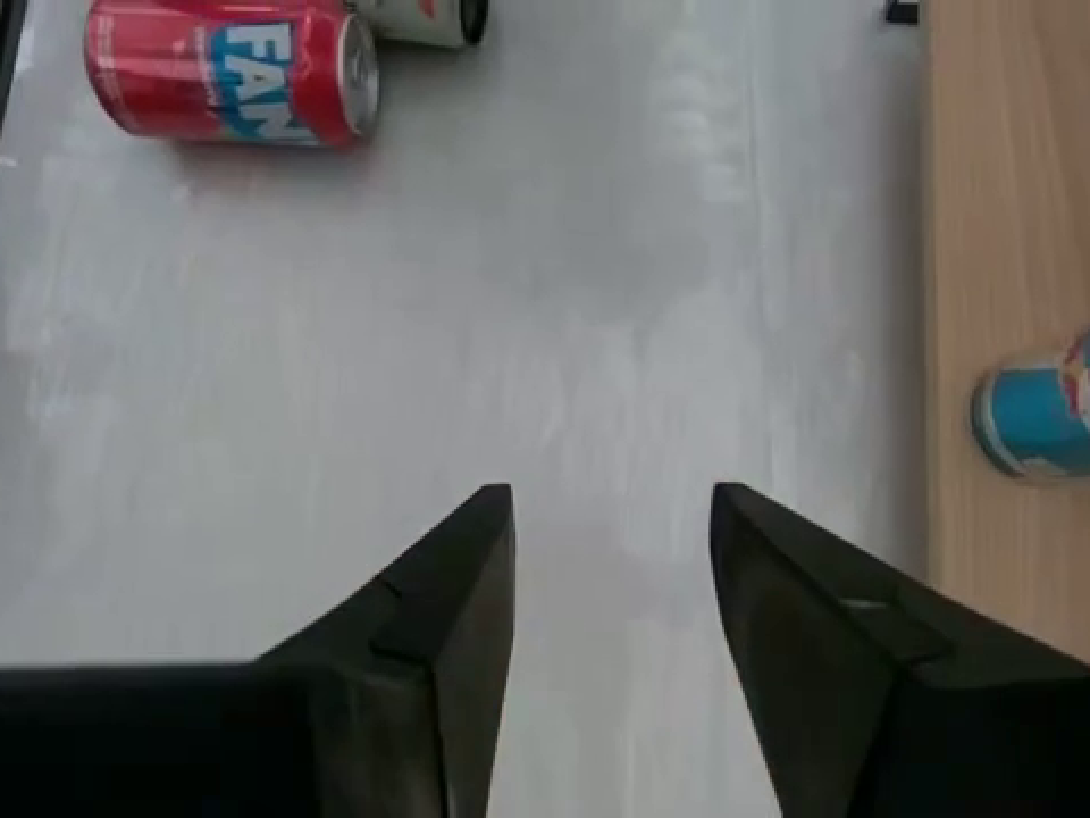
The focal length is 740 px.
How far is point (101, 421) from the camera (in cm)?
37.4
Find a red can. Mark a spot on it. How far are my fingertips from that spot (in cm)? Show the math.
Where the fingertips would meet: pixel (614, 537), depth ≈ 10.9 cm
Red can: pixel (212, 69), depth ≈ 32.3 cm
Ahead = object depth − fingertip depth = 32.3 − 10.9 = 21.4 cm
Right of the fingertips ≈ -15.6 cm
Down from the fingertips ≈ -16.9 cm
Straight-line distance = √(ahead² + right² + down²) = √(21.4² + (-15.6)² + (-16.9)²) = 31.4 cm
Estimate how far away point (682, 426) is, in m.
0.36
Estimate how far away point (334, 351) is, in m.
0.37
